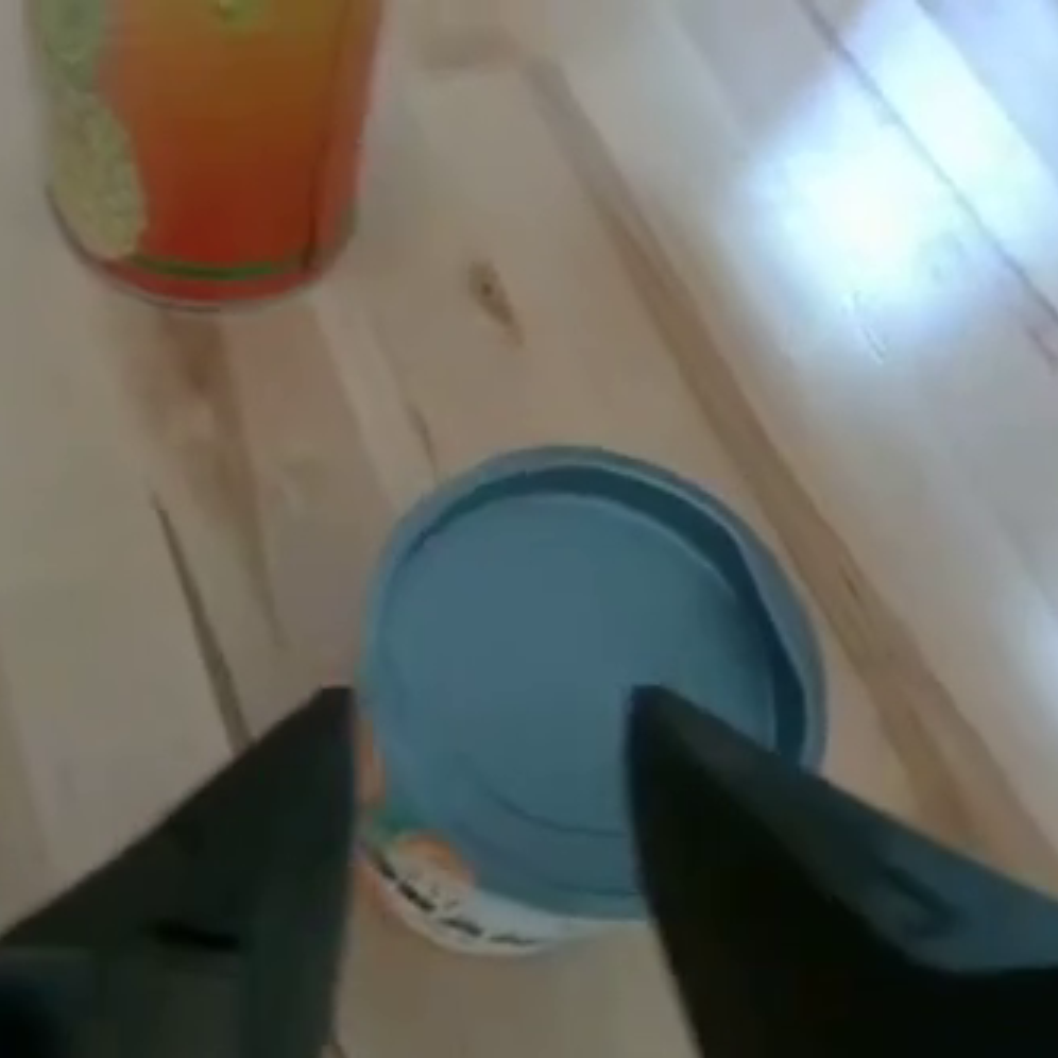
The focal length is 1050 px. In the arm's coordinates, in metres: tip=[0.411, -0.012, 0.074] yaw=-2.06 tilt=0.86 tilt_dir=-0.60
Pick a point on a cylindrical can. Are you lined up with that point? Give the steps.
Cylindrical can: at (202, 90)
Spot straight below the gripper: (490, 795)
Gap right in the picture ≈ -0.045 m
Gap up in the picture ≈ 0.113 m
Picture right, in the arm's axes = (cos(yaw), sin(yaw)) = (cos(-2.06), sin(-2.06)) = (-0.470, -0.883)
Picture up, in the arm's axes = (-sin(yaw), cos(yaw)) = (0.883, -0.470)
Move = gap right × picture right + gap up × picture up = -0.045 × (-0.470, -0.883) + 0.113 × (0.883, -0.470) = (0.121, -0.013) m
New position = tip + move = (0.411, -0.012) + (0.121, -0.013) = (0.532, -0.025) m
Length of the move = √(0.121² + (-0.013)²) = 0.122 m
Lined up (within 0.02 m)? 0.122 ≥ 0.02, so no
